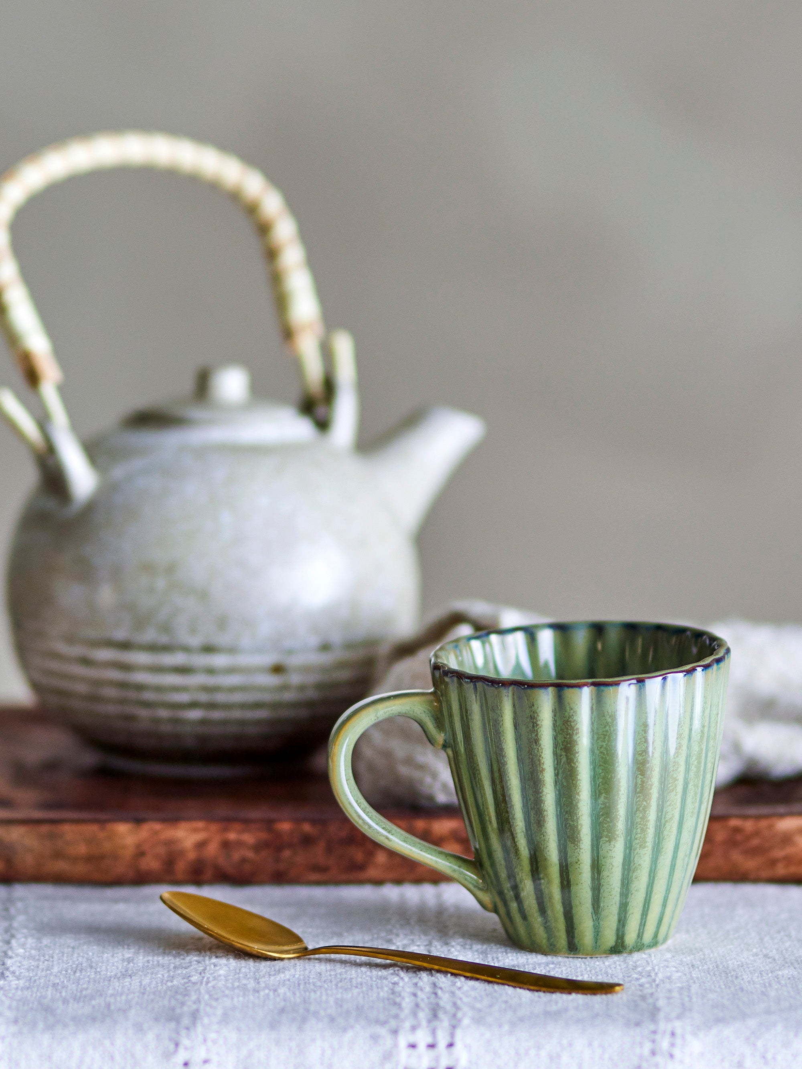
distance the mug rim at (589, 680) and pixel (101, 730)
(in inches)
About 10.3 in
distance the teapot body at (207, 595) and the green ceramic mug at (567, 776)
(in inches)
About 8.3 in
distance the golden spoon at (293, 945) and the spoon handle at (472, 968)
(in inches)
About 2.2 in
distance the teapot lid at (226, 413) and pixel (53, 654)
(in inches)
About 4.5 in
